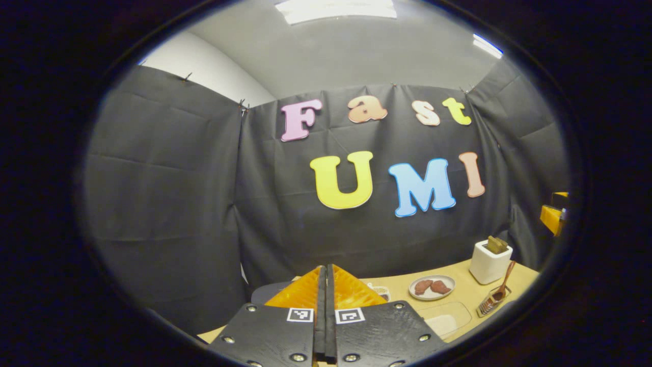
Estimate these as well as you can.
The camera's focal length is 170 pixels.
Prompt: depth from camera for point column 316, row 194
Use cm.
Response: 90.7 centimeters or so.

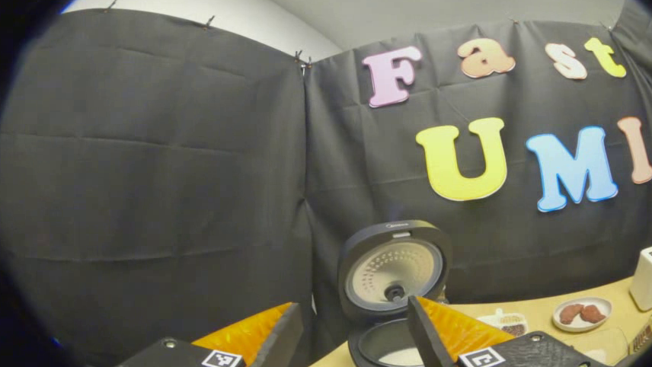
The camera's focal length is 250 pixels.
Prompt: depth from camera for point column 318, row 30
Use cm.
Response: 277.2 centimeters or so.

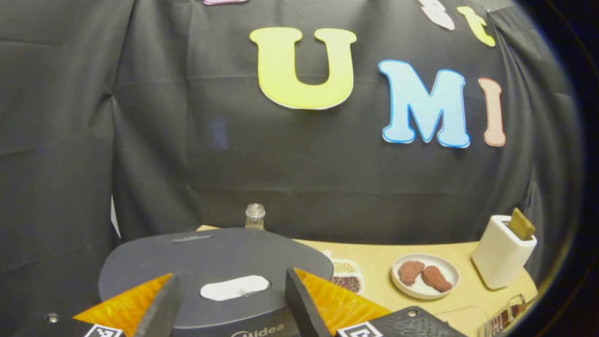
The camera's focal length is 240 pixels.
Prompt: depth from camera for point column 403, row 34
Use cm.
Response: 68.4 centimeters or so.

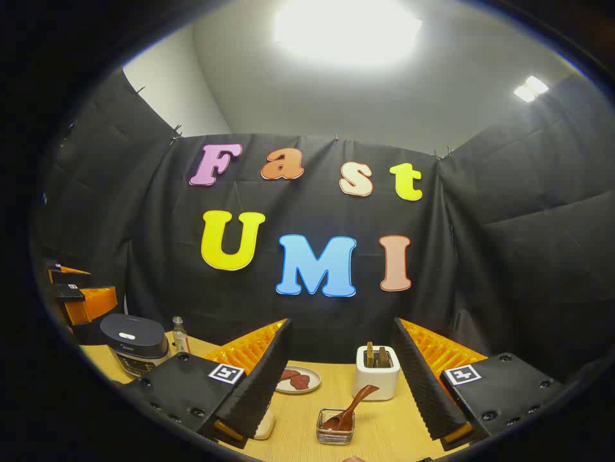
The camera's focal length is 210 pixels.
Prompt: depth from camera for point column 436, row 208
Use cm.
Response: 97.3 centimeters or so.

